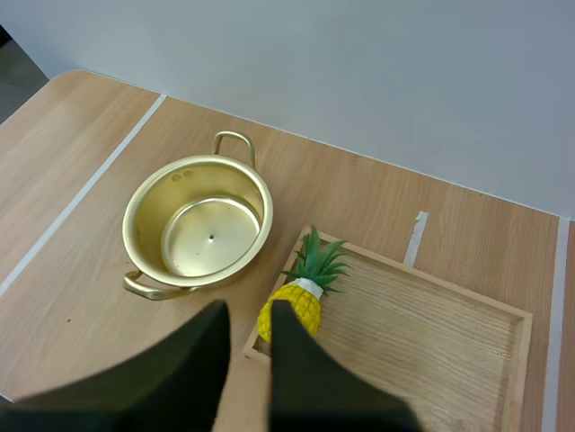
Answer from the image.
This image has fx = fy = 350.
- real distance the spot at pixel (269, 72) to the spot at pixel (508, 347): 0.417m
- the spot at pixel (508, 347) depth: 0.359m
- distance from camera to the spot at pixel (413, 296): 0.390m
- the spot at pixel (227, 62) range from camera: 0.460m
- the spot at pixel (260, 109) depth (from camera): 0.515m
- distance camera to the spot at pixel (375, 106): 0.416m
